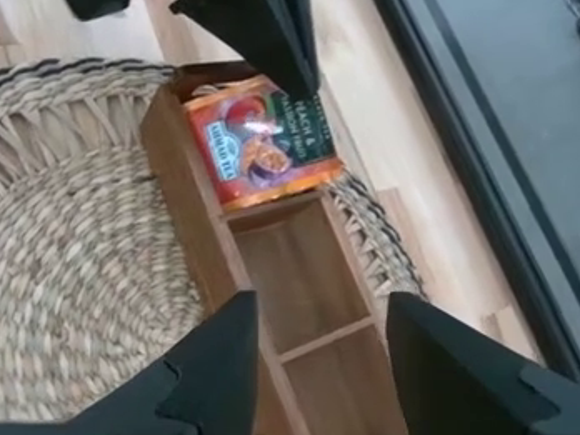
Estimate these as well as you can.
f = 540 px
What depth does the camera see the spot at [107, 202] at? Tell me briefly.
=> I'd say 0.308 metres.
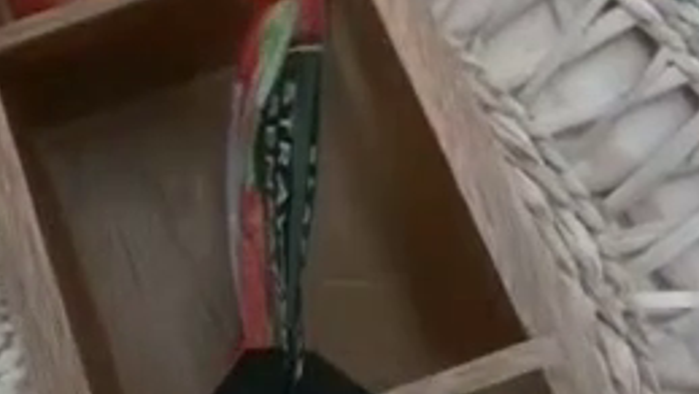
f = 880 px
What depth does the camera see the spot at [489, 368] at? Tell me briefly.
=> I'd say 0.132 metres.
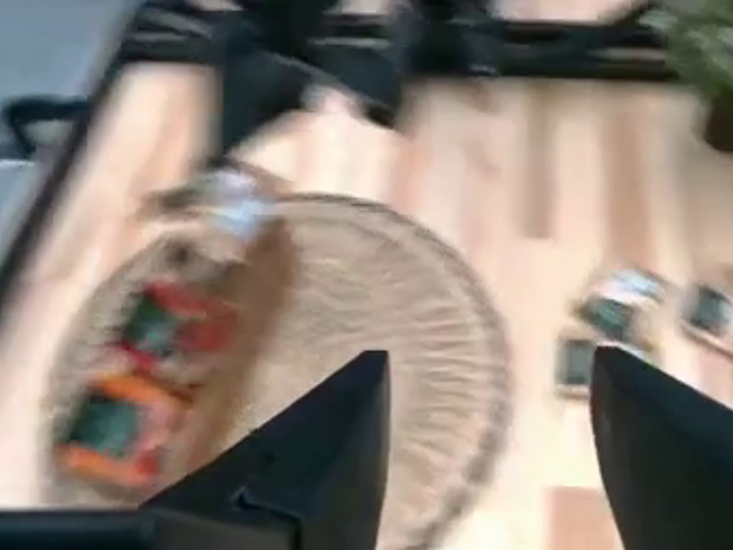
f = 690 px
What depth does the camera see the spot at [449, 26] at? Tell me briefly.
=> I'd say 0.701 metres.
